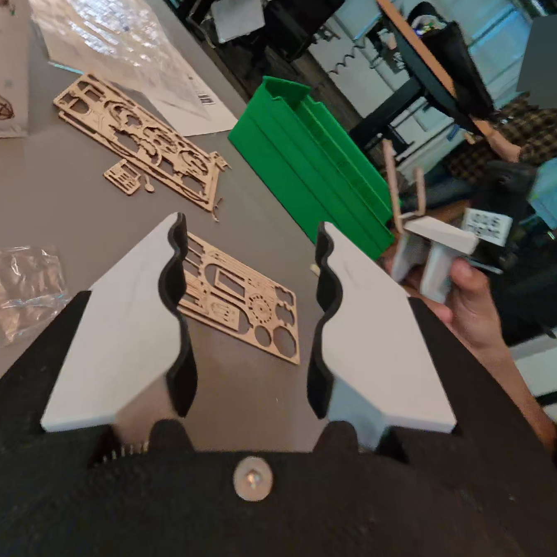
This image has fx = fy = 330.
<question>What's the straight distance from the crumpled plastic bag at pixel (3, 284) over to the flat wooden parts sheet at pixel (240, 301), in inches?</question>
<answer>Straight line: 7.3 inches.</answer>
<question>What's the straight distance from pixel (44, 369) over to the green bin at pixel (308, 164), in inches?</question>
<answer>Straight line: 17.0 inches.</answer>
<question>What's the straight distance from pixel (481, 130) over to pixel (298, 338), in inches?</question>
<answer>Straight line: 58.6 inches.</answer>
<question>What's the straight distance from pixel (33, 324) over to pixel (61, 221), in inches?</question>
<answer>Straight line: 3.2 inches.</answer>
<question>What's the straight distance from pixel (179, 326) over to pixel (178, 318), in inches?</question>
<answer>Straight line: 0.1 inches.</answer>
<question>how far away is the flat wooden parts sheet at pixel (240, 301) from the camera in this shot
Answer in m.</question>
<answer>0.325 meters, roughly.</answer>
